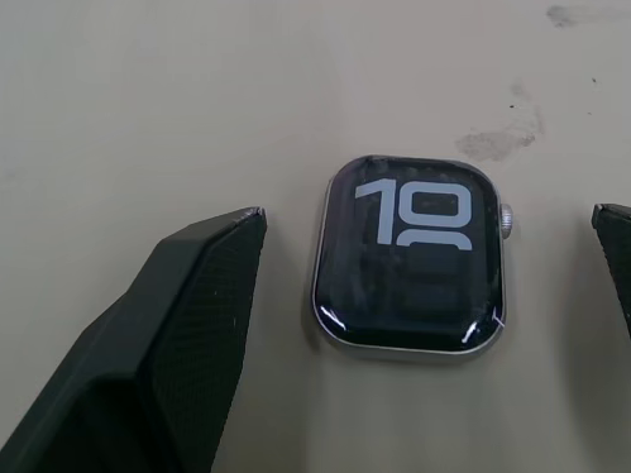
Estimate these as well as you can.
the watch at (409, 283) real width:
3.6 cm
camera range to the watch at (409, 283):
9.3 cm
